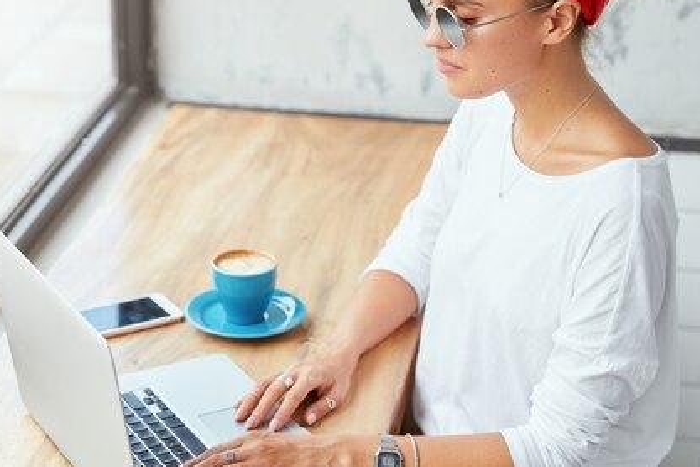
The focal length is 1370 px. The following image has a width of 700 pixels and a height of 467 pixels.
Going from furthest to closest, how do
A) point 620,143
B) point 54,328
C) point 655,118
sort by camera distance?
point 655,118 → point 620,143 → point 54,328

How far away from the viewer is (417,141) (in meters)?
2.59

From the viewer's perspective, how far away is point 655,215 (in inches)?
63.6

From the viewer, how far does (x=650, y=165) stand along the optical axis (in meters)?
1.64

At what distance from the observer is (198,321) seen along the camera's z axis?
1869mm

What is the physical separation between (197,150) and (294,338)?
0.72 m

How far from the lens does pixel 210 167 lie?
2430mm

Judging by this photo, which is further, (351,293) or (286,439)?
(351,293)

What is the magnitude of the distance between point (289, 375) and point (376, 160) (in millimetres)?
866

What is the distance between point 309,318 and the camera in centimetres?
194

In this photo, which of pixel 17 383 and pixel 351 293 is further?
pixel 351 293

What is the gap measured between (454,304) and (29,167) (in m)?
0.91

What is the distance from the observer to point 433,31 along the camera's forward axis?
1.68 meters

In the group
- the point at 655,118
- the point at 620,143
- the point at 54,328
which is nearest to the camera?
the point at 54,328

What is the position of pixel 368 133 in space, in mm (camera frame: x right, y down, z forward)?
(36, -192, 2630)

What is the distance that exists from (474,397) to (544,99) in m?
0.40

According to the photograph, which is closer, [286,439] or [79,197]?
[286,439]

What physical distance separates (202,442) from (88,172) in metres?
0.95

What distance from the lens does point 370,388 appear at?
1776 millimetres

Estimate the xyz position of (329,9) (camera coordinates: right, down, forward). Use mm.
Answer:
(-39, -432, 2634)

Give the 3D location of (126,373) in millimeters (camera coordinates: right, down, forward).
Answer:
(-286, 180, 1752)

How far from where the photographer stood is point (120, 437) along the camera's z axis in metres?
1.34

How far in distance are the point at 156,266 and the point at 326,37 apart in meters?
0.78
